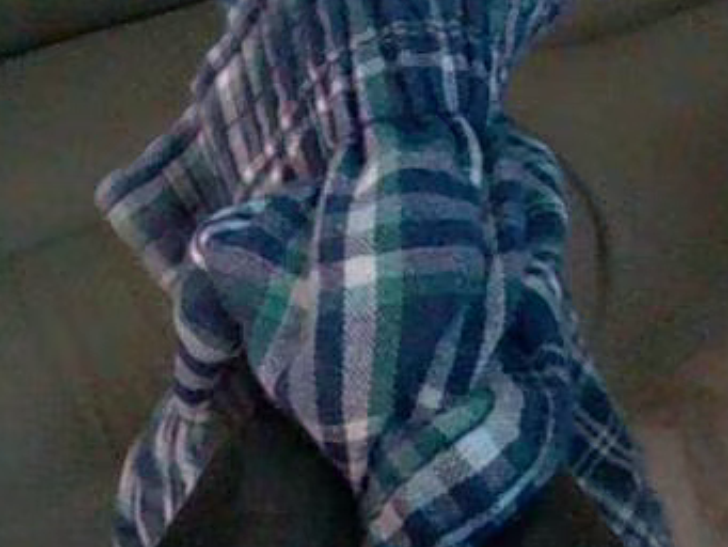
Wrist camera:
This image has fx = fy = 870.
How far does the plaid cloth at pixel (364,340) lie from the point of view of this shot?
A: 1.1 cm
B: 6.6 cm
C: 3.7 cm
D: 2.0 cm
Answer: B: 6.6 cm
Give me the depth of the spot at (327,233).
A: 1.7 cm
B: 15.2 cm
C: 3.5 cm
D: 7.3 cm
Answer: D: 7.3 cm
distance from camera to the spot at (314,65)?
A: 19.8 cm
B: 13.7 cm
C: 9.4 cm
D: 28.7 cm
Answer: C: 9.4 cm
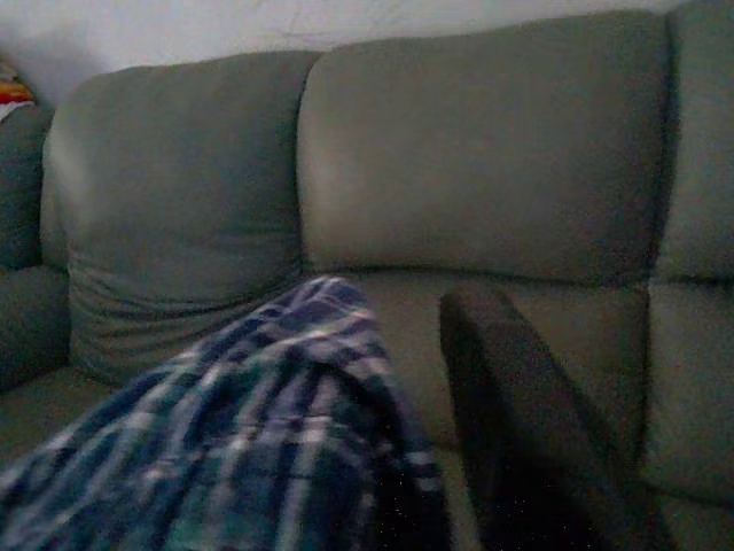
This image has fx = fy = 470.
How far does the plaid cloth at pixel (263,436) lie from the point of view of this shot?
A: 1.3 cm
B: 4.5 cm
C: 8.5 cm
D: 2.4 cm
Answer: C: 8.5 cm
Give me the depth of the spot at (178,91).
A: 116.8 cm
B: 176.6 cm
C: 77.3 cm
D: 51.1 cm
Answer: C: 77.3 cm
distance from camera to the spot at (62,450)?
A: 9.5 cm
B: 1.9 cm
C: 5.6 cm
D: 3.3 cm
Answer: A: 9.5 cm
